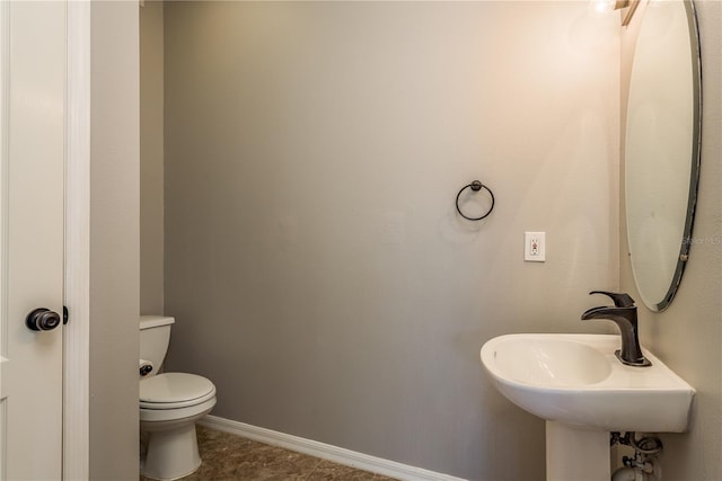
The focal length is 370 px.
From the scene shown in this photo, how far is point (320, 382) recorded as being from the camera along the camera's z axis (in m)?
1.94

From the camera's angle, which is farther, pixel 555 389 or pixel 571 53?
pixel 571 53

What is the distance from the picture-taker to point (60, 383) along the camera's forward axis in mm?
1064

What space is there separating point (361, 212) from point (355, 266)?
0.27 meters

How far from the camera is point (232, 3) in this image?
213 cm

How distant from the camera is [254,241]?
6.86 ft

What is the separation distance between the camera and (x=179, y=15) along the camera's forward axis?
2303mm

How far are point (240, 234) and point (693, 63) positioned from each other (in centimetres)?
197

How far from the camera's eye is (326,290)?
75.6 inches

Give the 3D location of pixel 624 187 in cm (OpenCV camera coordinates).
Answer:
(98, -20, 138)

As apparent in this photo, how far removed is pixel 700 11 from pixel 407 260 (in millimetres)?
1226

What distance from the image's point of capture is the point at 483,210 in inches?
63.9

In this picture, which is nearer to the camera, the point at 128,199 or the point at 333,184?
the point at 128,199

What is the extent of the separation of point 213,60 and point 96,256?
154 centimetres

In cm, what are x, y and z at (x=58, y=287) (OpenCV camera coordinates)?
(-86, 13, 106)

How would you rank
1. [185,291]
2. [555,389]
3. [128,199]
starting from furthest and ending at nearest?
[185,291]
[128,199]
[555,389]

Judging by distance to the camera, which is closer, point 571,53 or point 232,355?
point 571,53

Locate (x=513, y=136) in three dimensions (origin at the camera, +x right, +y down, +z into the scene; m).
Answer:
(0.64, -0.44, 1.57)

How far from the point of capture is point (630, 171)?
131cm

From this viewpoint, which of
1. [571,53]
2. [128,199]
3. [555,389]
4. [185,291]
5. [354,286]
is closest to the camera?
[555,389]

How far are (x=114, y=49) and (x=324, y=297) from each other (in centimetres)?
131

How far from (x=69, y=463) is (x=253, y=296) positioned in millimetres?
1098

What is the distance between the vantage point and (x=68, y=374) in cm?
108
